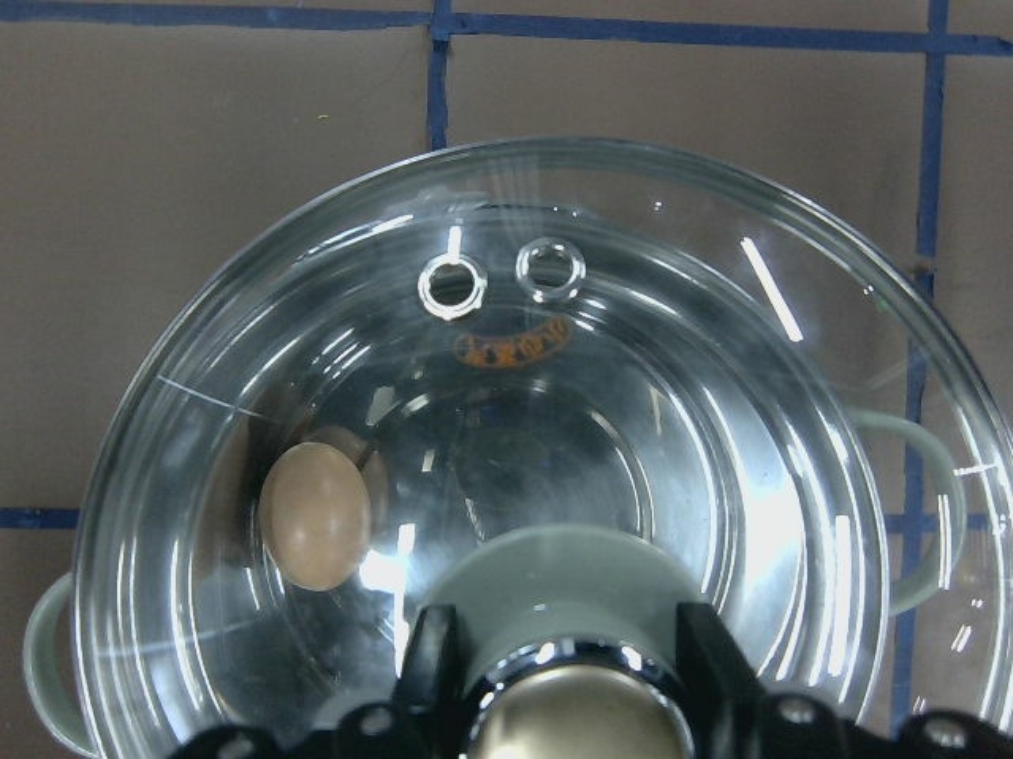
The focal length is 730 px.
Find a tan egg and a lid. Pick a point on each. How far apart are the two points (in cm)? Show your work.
Tan egg: pixel (314, 497), depth ≈ 24.8 cm
Lid: pixel (739, 378), depth ≈ 24.1 cm
Difference across the image ≈ 14.8 cm
Depth difference = 24.8 - 24.1 = 0.7 cm
Total distance = √(difference across the image² + depth difference²) = √(14.8² + 0.7²) = 14.8 cm
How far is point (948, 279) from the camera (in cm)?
36.1
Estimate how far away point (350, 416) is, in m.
0.253
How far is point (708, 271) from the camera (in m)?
0.209
